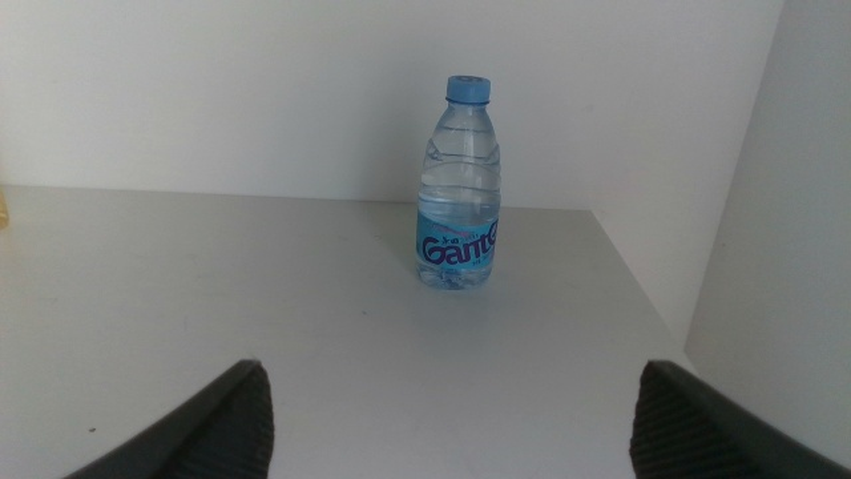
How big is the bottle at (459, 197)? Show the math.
Physical span ~ 17.0 cm
Endpoints: (453, 289), (467, 77)
Span in pixels = sqrt((467 - 453)**2 + (289 - 77)**2) = 212 px
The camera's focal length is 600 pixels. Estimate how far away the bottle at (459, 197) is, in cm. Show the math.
Depth = focal length * physical span / span in pixels = 600 * 17.0 / 212 = 48.1 cm
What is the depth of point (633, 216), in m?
0.69
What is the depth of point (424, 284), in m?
0.51
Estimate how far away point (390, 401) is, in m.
0.38
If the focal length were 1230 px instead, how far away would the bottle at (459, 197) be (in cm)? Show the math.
Depth = focal length * physical span / span in pixels = 1230 * 17.0 / 212 = 98.6 cm
